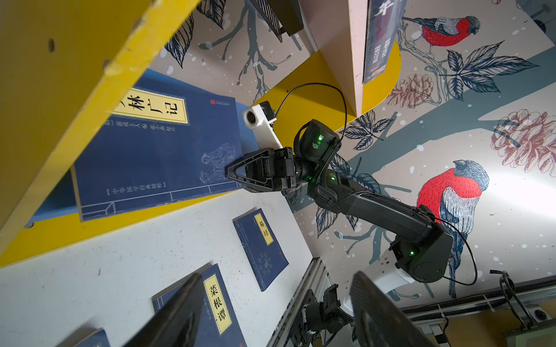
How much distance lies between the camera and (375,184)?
0.768m

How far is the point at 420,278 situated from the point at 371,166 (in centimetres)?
44.7

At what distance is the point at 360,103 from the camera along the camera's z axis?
36.8 cm

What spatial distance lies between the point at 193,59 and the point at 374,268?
0.739m

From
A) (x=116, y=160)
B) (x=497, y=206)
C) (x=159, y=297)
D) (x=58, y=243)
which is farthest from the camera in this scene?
(x=497, y=206)

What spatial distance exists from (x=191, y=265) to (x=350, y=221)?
64.8cm

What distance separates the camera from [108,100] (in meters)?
0.089

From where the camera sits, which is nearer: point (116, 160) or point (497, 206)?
point (116, 160)

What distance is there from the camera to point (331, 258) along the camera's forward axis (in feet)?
2.855

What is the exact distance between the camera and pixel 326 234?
0.869m

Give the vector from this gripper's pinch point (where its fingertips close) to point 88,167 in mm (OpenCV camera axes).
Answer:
(-152, -52, 64)

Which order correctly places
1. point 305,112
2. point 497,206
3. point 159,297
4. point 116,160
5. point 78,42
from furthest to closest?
point 497,206
point 305,112
point 159,297
point 116,160
point 78,42

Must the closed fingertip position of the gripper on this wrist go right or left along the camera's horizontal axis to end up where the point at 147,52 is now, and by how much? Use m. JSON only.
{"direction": "left", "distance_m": 0.051}

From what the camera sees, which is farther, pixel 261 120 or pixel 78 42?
pixel 261 120

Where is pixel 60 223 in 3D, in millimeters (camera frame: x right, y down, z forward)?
(-282, 67, 255)

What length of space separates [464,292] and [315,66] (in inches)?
34.33

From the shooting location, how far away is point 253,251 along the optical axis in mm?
533

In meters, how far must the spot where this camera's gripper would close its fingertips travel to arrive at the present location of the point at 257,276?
0.466

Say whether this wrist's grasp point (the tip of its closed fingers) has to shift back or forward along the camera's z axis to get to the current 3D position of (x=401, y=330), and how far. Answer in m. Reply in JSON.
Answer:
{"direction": "back", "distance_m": 0.033}

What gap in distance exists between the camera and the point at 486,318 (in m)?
0.647

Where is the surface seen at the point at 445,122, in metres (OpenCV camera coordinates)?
(0.570, -0.147, 0.661)

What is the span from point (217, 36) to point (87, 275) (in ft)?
1.923

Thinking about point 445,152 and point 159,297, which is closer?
point 159,297

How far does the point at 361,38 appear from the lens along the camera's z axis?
0.503ft

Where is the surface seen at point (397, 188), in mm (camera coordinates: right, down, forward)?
(454, 67, 735)

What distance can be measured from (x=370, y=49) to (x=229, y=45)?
55.9cm

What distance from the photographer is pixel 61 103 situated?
0.301 ft
